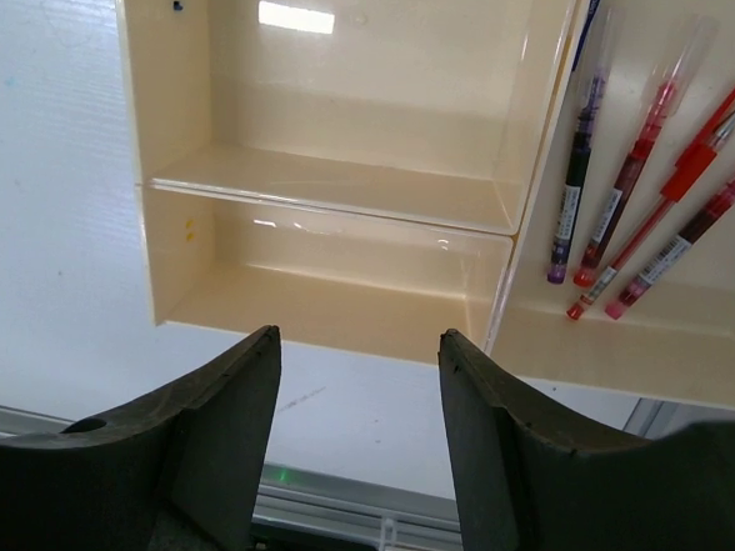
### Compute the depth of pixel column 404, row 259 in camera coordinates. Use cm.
~29.3 centimeters

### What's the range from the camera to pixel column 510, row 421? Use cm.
~7.6 centimeters

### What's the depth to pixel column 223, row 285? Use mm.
~284 millimeters

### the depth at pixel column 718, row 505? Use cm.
~3.2 centimeters

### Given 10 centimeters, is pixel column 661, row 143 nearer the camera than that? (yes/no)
No

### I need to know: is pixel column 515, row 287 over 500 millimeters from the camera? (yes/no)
No

